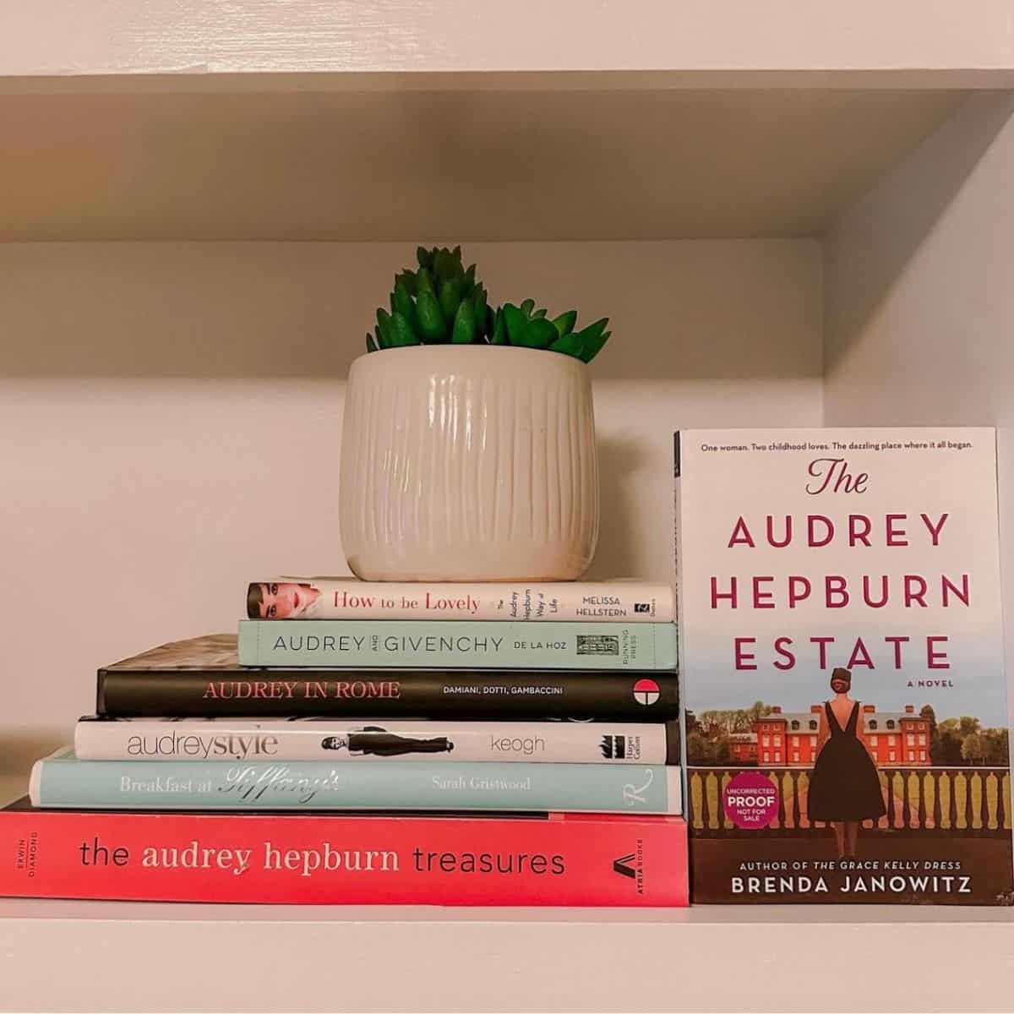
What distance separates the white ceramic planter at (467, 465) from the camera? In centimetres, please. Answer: 74.1 centimetres
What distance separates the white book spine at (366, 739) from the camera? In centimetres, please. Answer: 66.5 centimetres
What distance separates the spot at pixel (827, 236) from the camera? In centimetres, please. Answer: 92.3 centimetres
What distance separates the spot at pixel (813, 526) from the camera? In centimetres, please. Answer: 66.9 centimetres
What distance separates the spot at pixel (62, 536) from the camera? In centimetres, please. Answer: 93.0 centimetres
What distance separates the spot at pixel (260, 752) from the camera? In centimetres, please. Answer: 66.3 centimetres
